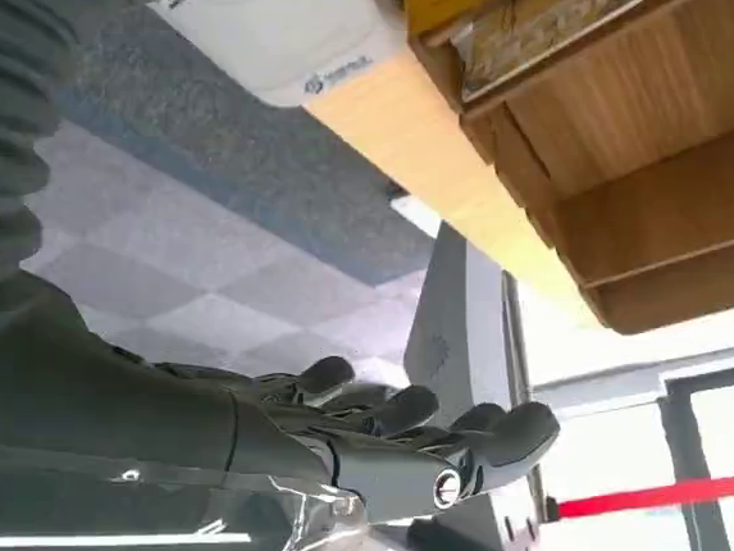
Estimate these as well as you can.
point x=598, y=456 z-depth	3.1 m.
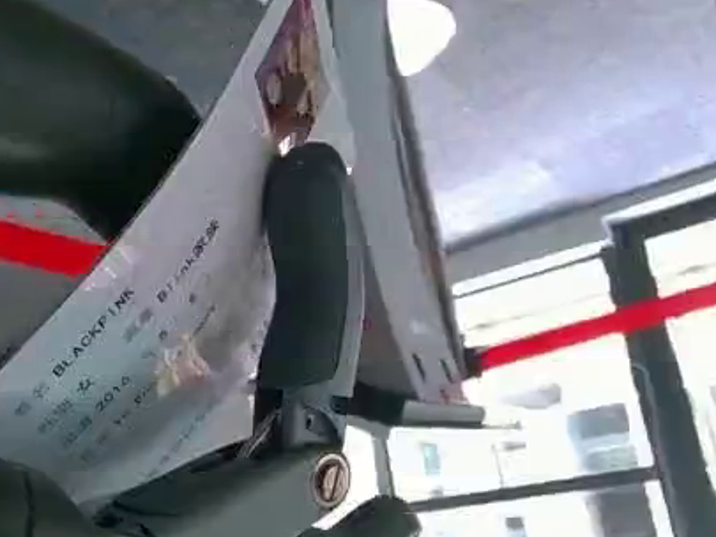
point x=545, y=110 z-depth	2.5 m.
